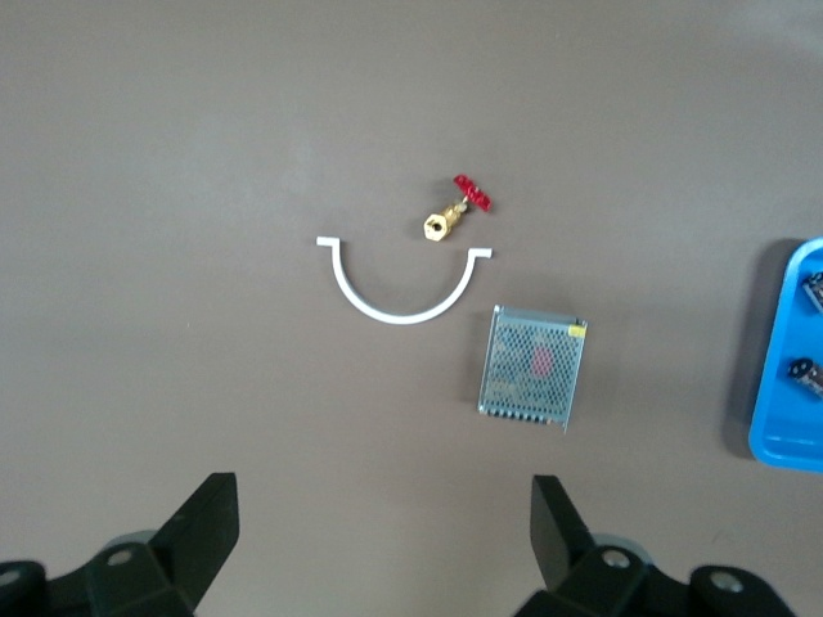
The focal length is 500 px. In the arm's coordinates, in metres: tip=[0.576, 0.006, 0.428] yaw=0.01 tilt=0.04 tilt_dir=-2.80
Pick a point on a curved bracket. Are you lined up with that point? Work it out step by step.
Curved bracket: at (399, 320)
Spot straight below the gripper: (422, 328)
Gap right in the image ≈ -0.026 m
Gap up in the image ≈ 0.012 m
Image right, in the arm's axes = (cos(yaw), sin(yaw)) = (cos(0.01), sin(0.01)) = (1.000, 0.010)
Image up, in the arm's axes = (-sin(yaw), cos(yaw)) = (-0.010, 1.000)
Move = gap right · image right + gap up · image up = -0.026 · (1.000, 0.010) + 0.012 · (-0.010, 1.000) = (-0.026, 0.012) m
Goal = tip + move = (0.576, 0.006) + (-0.026, 0.012) = (0.550, 0.018) m
Distance to move = √((-0.026)² + 0.012²) = 0.029 m
Lined up (within 0.02 m)? 0.029 ≥ 0.02, so no
